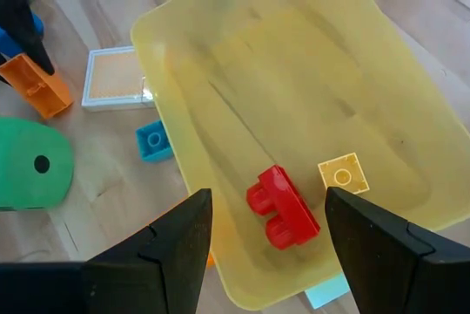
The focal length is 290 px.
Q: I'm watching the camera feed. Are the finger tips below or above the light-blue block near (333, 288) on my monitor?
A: above
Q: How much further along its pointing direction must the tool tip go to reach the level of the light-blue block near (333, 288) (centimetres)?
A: ~6.3 cm
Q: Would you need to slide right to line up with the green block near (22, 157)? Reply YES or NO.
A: NO
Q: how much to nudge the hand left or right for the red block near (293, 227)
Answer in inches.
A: right: 1.0 in
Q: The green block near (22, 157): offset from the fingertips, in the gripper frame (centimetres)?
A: left: 20.8 cm, down: 3.2 cm, forward: 13.4 cm
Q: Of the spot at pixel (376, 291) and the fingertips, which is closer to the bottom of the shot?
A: the spot at pixel (376, 291)
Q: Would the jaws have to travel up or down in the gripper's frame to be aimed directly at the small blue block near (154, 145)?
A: down
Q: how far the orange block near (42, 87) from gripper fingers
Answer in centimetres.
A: ~30.8 cm
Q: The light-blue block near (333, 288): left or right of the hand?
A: right
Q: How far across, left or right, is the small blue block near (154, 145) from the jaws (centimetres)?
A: left: 10.0 cm
